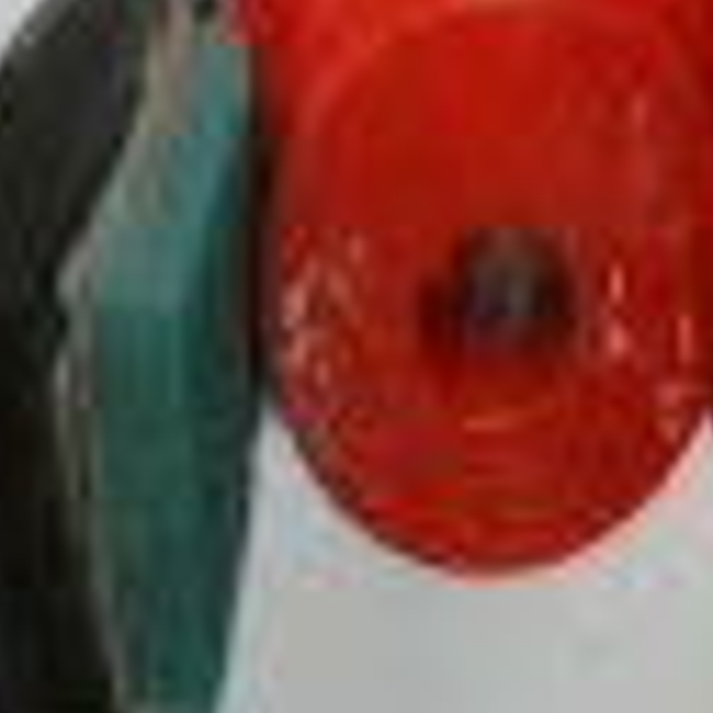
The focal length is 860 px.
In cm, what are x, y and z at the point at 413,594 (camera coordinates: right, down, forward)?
(2.5, 10.6, 37.2)

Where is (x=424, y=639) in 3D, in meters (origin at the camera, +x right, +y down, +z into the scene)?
(0.031, 0.131, 0.384)

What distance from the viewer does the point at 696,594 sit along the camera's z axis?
39.1 centimetres

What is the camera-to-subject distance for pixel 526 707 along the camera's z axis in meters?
0.405

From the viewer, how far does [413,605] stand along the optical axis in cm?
37.5

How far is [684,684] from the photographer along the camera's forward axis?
407mm

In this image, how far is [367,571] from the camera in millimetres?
367

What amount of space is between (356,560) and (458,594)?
0.050m

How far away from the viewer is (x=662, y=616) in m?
0.394

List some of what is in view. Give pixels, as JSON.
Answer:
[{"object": "red gear", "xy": [480, 277]}]

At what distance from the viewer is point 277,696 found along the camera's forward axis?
0.391 meters

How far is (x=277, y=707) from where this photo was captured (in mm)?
393

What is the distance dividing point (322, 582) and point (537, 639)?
110 mm
